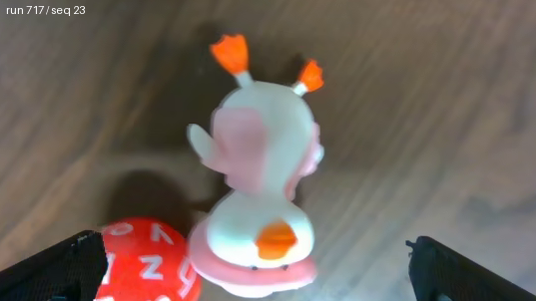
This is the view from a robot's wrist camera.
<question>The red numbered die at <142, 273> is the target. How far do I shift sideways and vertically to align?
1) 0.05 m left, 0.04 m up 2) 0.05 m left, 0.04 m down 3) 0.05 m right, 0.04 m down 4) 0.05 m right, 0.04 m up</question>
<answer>2) 0.05 m left, 0.04 m down</answer>
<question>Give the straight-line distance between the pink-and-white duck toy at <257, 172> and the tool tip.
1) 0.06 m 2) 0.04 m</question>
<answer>1) 0.06 m</answer>
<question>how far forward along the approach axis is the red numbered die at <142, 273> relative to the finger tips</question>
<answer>0.03 m</answer>
